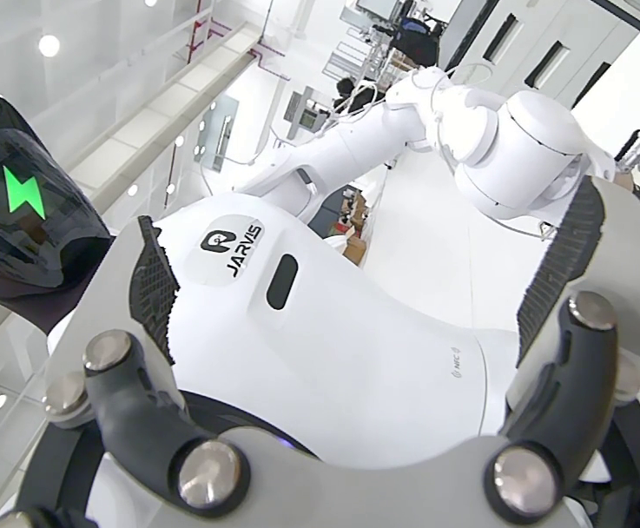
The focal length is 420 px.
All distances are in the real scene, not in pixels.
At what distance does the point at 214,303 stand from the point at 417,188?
4434 millimetres

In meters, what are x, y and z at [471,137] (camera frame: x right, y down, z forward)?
(0.122, -0.103, 0.327)

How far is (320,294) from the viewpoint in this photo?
1.528 ft

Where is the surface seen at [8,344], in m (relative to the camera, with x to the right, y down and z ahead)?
(-3.002, 0.754, 4.448)

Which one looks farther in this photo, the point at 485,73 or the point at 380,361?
the point at 485,73

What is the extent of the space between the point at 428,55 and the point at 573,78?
7.303 ft

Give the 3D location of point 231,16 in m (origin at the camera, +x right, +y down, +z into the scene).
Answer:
(-1.423, -3.683, 5.933)

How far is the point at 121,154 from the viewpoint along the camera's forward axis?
4.858 meters

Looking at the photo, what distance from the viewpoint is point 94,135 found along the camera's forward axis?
196.10 inches

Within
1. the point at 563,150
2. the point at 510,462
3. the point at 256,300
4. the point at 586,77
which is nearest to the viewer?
the point at 510,462

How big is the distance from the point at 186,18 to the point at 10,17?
96.66 inches

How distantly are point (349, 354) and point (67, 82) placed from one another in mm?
5172

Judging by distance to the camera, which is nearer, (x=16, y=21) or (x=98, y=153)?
(x=16, y=21)

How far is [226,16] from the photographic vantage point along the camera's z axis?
5.966m

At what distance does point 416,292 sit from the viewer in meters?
3.664

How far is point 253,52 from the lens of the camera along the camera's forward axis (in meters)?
5.926

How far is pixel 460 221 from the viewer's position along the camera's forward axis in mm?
3598

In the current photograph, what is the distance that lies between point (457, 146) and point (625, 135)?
1.542 feet

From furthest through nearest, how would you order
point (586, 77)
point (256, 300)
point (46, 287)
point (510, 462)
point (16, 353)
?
point (16, 353) → point (586, 77) → point (46, 287) → point (256, 300) → point (510, 462)

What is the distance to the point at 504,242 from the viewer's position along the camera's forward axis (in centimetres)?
295.5

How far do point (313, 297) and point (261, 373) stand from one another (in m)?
0.095

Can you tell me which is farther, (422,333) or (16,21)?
(16,21)

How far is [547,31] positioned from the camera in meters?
0.819
